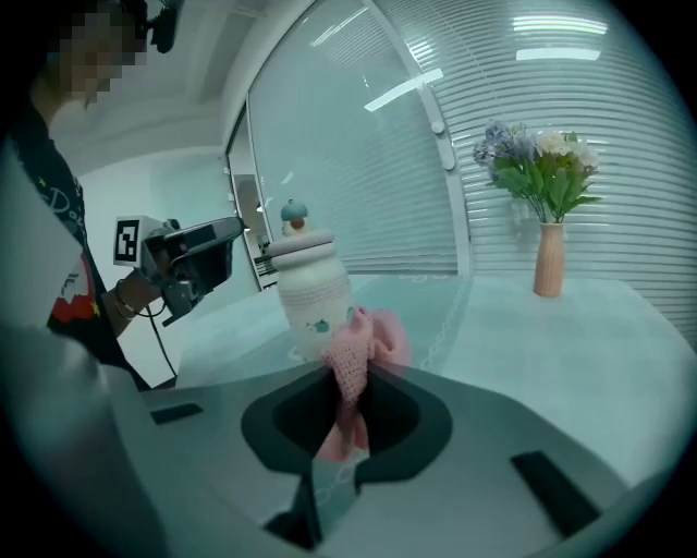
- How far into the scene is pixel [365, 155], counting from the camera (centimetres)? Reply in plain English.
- The distance from the camera to pixel [365, 155] is 46.2cm.
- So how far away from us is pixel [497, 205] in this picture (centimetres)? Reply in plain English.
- In camera coordinates, pixel [497, 205] has a depth of 28.8cm.
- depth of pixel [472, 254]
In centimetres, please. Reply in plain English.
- The camera is separated from pixel [472, 254] by 36.7cm.
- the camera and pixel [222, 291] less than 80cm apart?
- no
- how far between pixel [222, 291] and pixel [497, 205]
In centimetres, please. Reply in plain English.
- From pixel [222, 291] to pixel [497, 205] it is 235.4cm.
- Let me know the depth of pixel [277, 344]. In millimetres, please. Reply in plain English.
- Measured from the camera, pixel [277, 344] is 280mm away.
